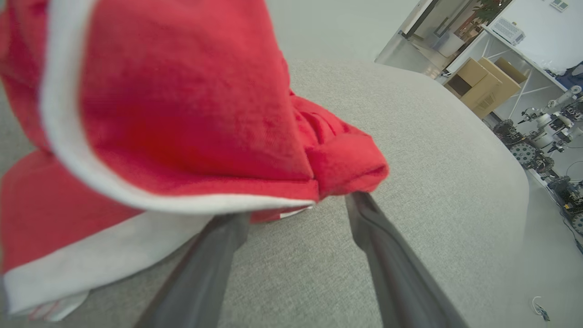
1. Work out whether the spot at pixel (240, 314) or the seat seen at (432, 191) is the more distant one.
A: the spot at pixel (240, 314)
B: the seat seen at (432, 191)
B
2. Depth of the spot at pixel (393, 235) from the viewer?
A: 7 centimetres
B: 4 centimetres
C: 11 centimetres
D: 5 centimetres
A
3. Looking at this photo, what's the depth of the spot at pixel (400, 278)?
A: 6 centimetres
B: 12 centimetres
C: 23 centimetres
D: 44 centimetres
A
